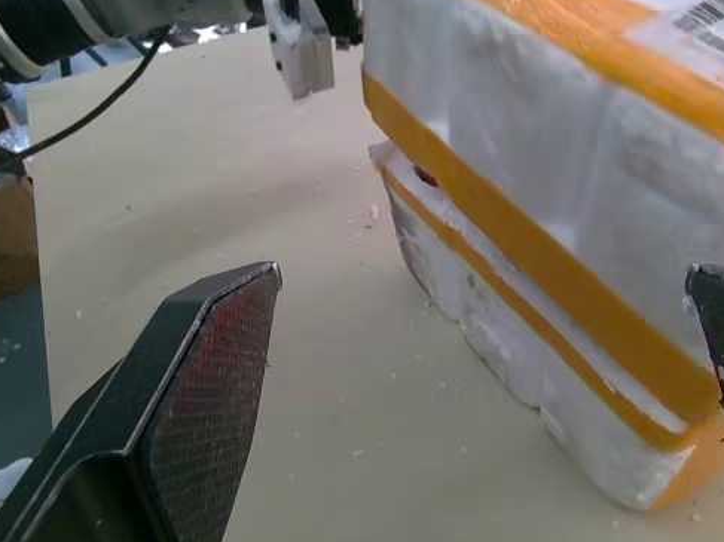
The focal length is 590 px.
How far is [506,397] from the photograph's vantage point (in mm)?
350

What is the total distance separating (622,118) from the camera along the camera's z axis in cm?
16.2

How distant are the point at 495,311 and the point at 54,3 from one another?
0.322 metres

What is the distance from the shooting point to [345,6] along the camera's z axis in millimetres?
338

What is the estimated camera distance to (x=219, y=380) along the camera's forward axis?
0.247 feet

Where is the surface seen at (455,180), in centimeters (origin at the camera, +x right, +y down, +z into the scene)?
(4.5, -4.3, 27.8)

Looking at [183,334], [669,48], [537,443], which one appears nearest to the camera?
[183,334]

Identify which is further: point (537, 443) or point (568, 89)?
point (537, 443)

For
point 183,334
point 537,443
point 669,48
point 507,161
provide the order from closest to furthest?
point 183,334 < point 669,48 < point 507,161 < point 537,443

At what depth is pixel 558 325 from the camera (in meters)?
0.254

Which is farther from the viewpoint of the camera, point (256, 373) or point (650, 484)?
point (650, 484)

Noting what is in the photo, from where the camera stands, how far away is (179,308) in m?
0.076

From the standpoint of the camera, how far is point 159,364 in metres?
0.067

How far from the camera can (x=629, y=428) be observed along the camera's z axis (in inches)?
9.37

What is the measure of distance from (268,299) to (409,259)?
308 mm

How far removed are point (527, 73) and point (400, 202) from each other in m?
0.181

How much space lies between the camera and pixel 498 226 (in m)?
0.259

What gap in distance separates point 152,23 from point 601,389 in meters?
0.342

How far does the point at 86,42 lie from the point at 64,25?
0.016m

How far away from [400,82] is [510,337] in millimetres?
146

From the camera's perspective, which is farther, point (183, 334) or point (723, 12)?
point (723, 12)

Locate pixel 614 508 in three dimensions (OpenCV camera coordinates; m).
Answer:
(0.128, 0.121, 0.294)

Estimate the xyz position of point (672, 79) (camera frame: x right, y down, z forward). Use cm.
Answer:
(8.6, -5.3, 15.5)
